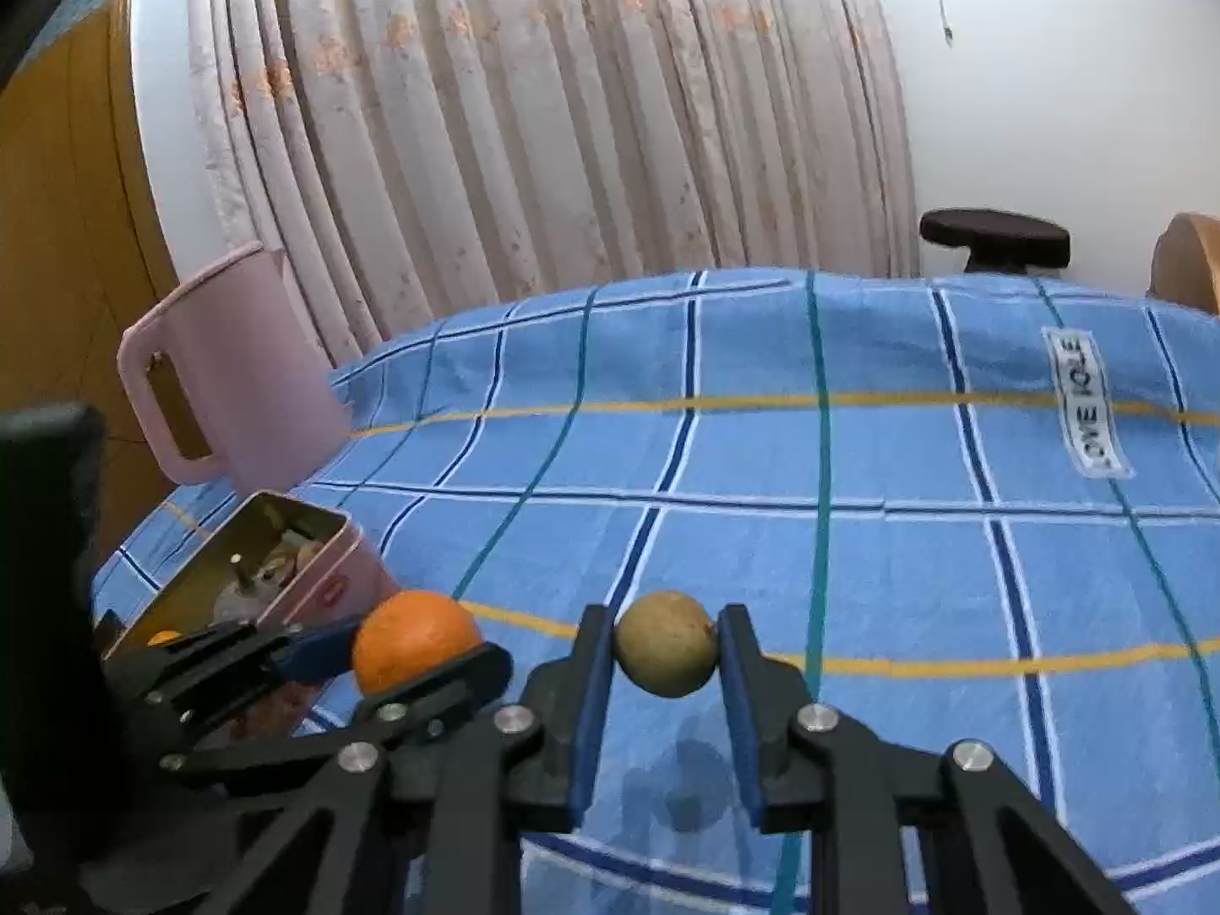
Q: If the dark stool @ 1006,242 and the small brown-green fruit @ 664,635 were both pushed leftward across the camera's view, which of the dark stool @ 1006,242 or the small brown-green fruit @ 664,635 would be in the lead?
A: the small brown-green fruit
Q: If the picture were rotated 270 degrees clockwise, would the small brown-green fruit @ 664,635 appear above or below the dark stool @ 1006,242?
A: below
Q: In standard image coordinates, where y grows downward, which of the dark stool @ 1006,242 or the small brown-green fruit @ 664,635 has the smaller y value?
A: the dark stool
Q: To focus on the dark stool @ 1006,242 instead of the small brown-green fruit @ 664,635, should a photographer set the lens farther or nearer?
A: farther
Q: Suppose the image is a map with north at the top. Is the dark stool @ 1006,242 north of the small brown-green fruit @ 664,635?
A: yes
